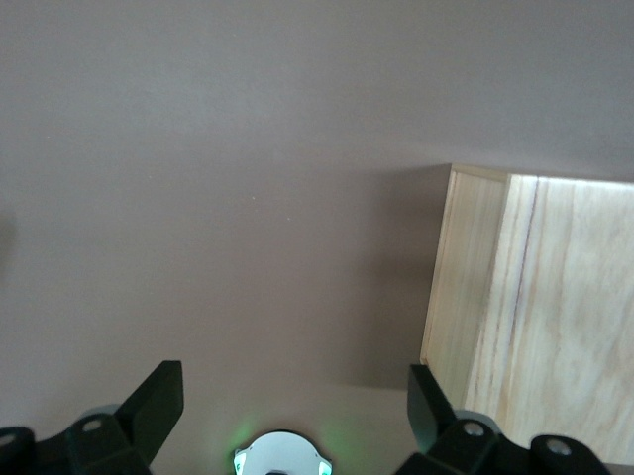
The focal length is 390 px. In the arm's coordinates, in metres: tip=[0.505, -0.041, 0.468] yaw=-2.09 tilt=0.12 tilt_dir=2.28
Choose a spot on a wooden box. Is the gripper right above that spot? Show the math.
Wooden box: pixel (534, 317)
Spot straight below the gripper: (325, 221)
Error right in the image ≈ 0.241 m
Error up in the image ≈ -0.081 m
Image right, in the arm's axes = (cos(yaw), sin(yaw)) = (cos(-2.09), sin(-2.09)) = (-0.496, -0.868)
Image up, in the arm's axes = (-sin(yaw), cos(yaw)) = (0.868, -0.496)
Move = error right × image right + error up × image up = 0.241 × (-0.496, -0.868) + (-0.081) × (0.868, -0.496) = (-0.190, -0.169) m
New position = tip + move = (0.505, -0.041) + (-0.190, -0.169) = (0.315, -0.210) m
Distance to move = √((-0.190)² + (-0.169)²) = 0.254 m
Lined up (within 0.02 m)? 0.254 ≥ 0.02, so no
